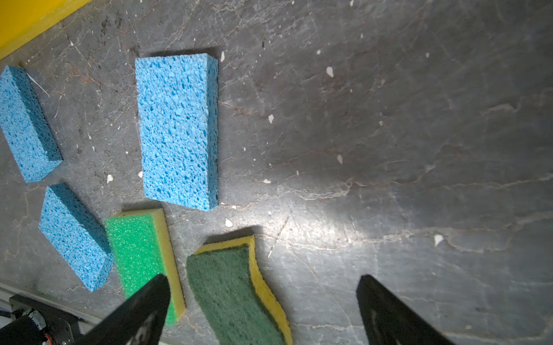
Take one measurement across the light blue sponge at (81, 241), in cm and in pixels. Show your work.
Real size ≈ 12.7 cm
Edges: (44, 196), (108, 274)
Apparent size = √((108 - 44)² + (274 - 196)²) = 101 px
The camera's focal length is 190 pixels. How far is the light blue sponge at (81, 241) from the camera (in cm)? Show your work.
Distance = focal length × real size / apparent size = 190 × 12.7 / 101 = 23.9 cm
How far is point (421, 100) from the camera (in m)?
0.118
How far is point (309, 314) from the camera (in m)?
0.169
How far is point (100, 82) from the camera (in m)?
0.206
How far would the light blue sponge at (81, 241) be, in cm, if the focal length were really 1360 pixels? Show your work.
Distance = focal length × real size / apparent size = 1360 × 12.7 / 101 = 171.0 cm
